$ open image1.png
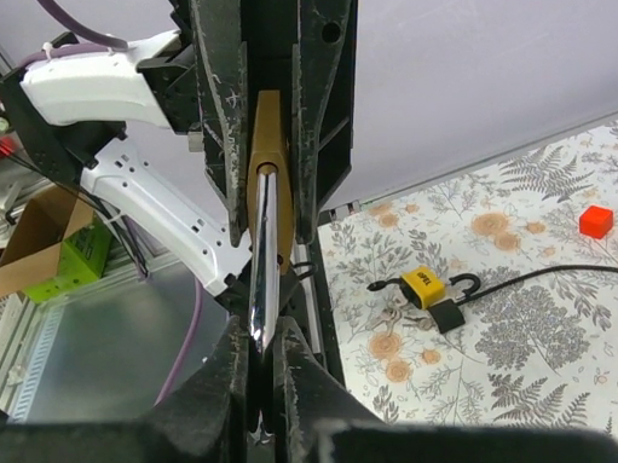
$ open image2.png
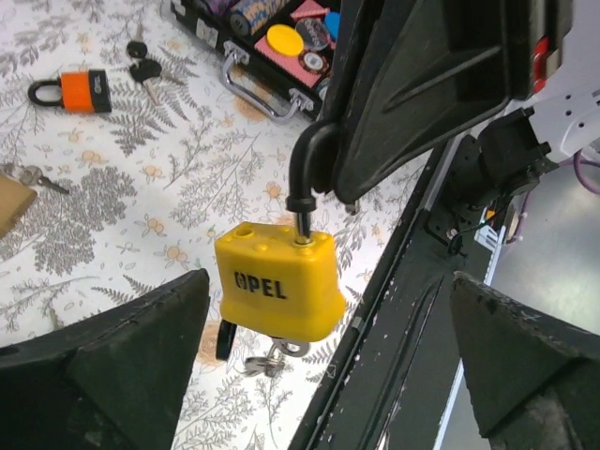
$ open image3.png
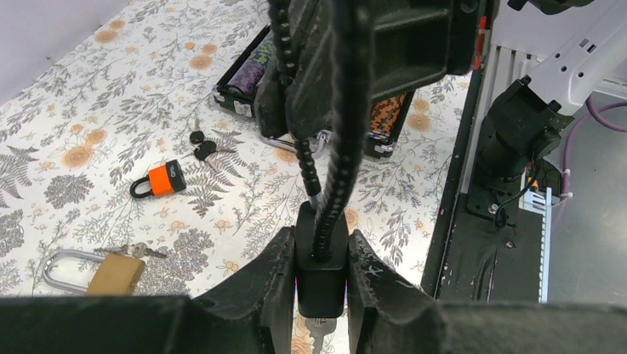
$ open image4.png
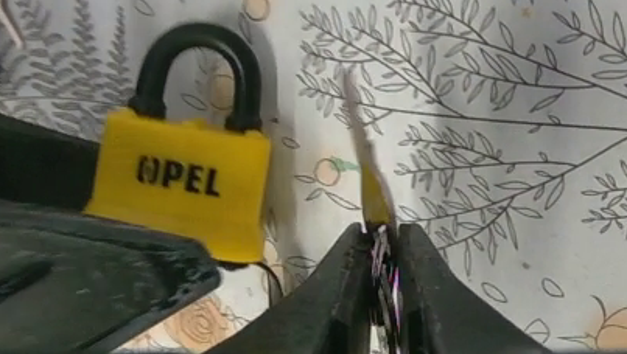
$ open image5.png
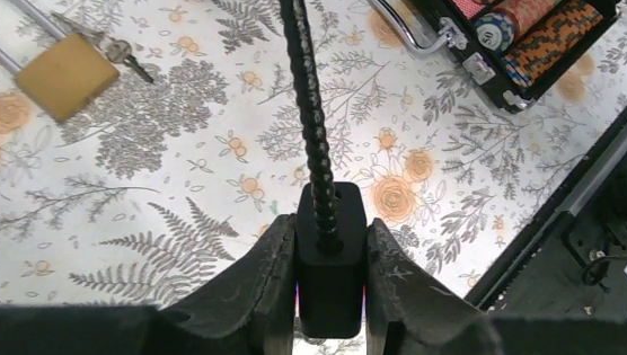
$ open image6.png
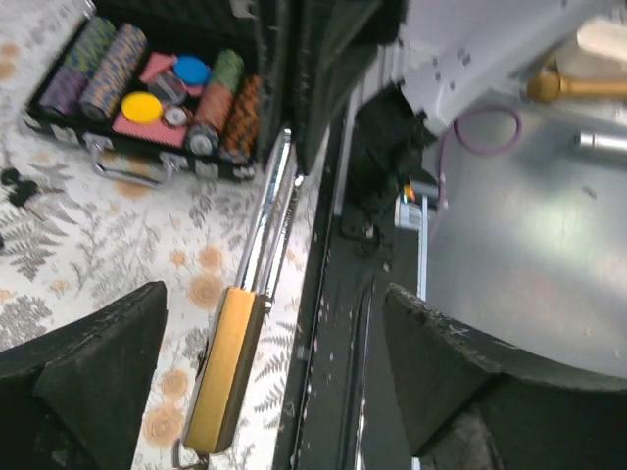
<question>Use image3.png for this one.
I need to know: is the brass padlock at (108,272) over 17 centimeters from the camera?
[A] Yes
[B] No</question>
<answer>[A] Yes</answer>
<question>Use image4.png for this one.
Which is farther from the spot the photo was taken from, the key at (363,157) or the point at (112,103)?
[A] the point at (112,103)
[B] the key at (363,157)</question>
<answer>[A] the point at (112,103)</answer>
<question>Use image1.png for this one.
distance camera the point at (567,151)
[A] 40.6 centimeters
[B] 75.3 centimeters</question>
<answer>[B] 75.3 centimeters</answer>
